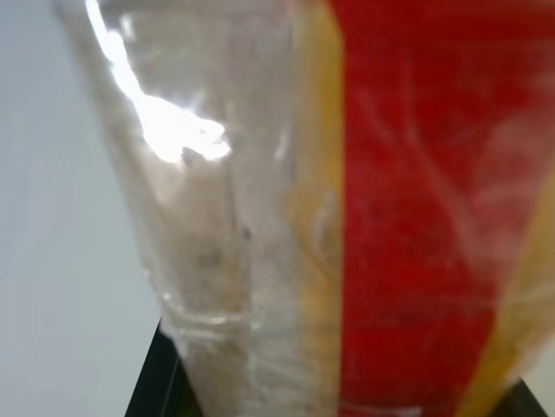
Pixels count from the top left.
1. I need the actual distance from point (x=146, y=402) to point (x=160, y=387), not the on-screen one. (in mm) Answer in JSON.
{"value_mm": 3}
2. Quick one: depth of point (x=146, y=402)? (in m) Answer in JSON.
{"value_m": 0.060}
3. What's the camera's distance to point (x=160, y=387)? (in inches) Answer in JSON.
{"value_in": 2.4}
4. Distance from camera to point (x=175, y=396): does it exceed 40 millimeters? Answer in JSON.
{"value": true}
